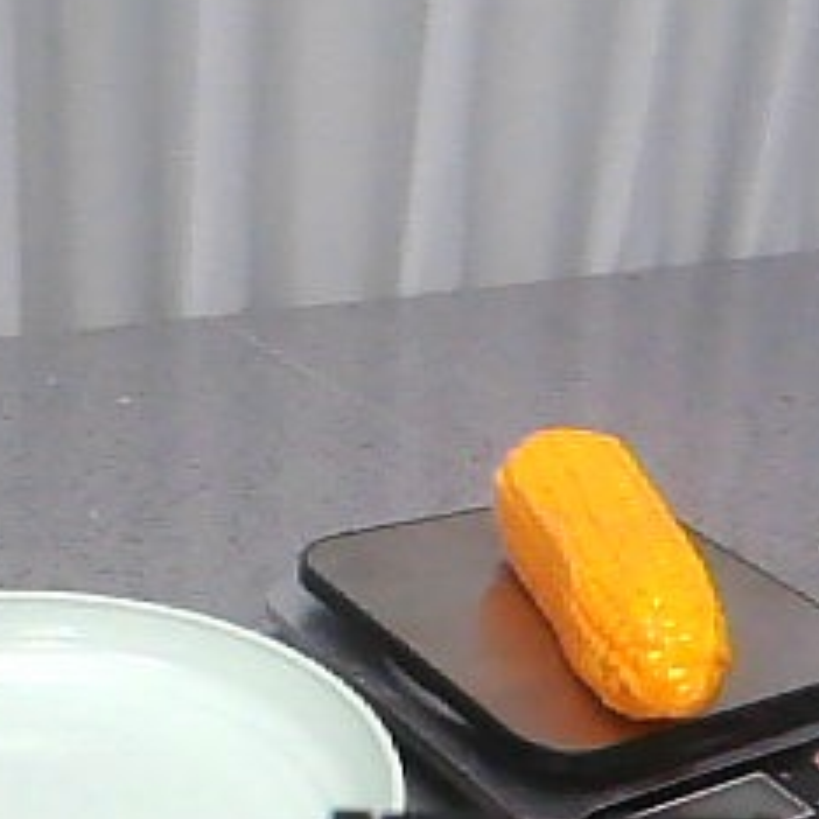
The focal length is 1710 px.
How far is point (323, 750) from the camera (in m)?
0.452
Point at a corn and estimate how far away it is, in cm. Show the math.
Location: (607, 561)
Endpoints: (545, 615), (683, 533)
Size in the image = sqrt((683 - 545)^2 + (615 - 533)^2) = 161 px
Physical size ≈ 4.5 cm
Distance = focal length * physical size / size in the image = 1710 * 4.5 / 161 = 47.8 cm
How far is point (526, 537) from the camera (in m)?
0.499
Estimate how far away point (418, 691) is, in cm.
47.8
